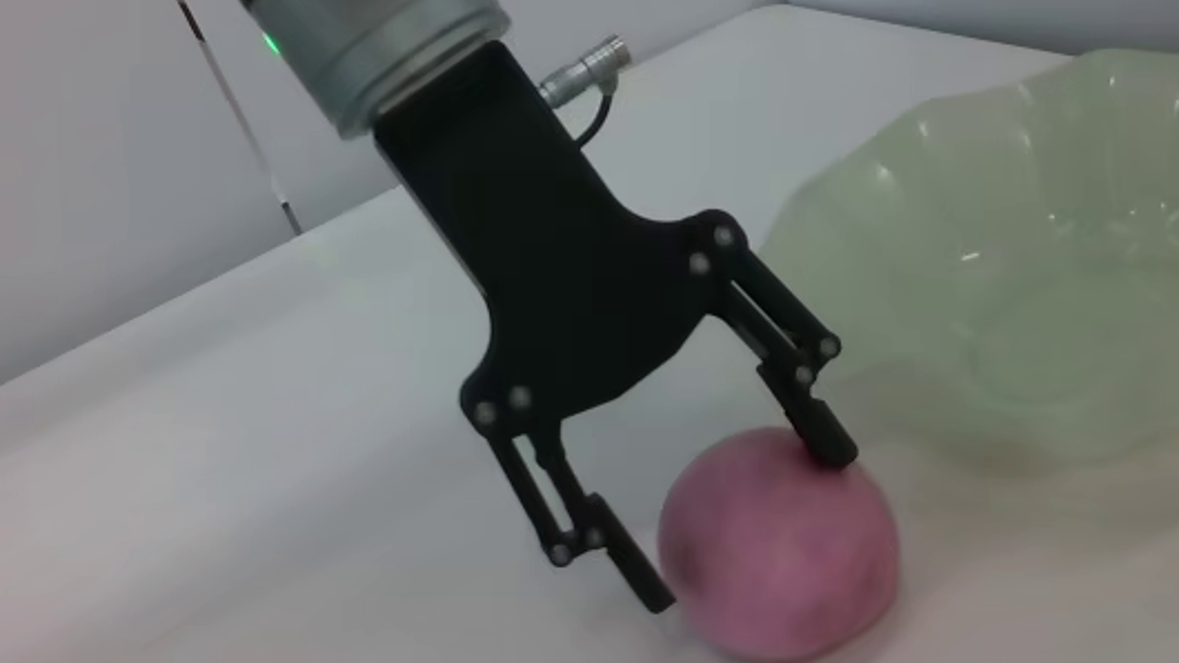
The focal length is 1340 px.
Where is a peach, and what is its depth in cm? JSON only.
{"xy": [790, 550], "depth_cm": 36.3}
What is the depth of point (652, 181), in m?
0.73
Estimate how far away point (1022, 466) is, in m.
0.42
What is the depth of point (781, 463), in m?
0.38
